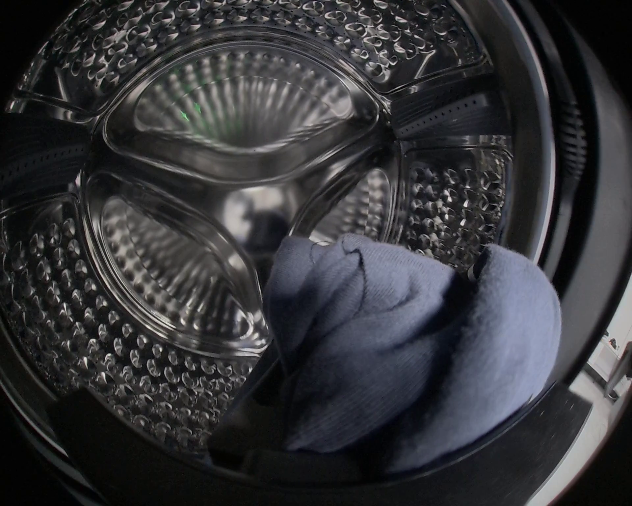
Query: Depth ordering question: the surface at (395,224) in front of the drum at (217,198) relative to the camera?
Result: Nope
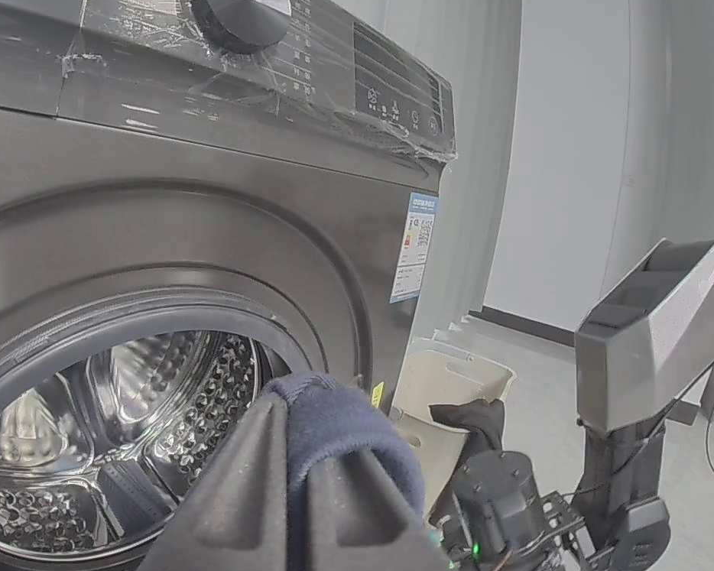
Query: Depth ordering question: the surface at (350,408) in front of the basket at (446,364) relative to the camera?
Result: Yep
